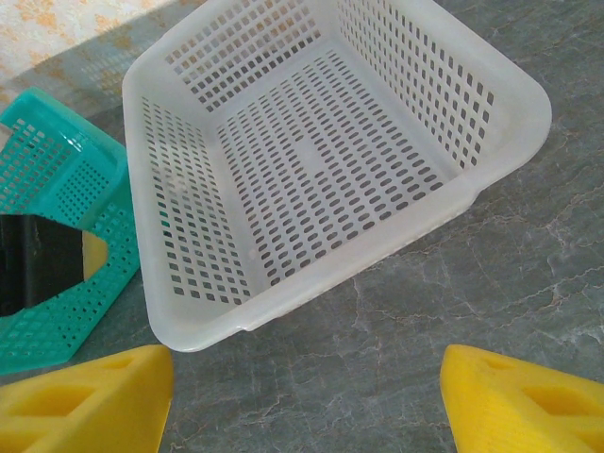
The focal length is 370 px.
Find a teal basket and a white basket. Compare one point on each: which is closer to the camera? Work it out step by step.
Teal basket: pixel (63, 169), depth ≈ 53.6 cm
White basket: pixel (293, 125), depth ≈ 39.9 cm
Comparison: 39.9 < 53.6
Closer to the camera: white basket
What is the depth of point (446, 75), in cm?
25.6
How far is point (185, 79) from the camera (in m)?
0.424
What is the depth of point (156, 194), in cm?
30.2
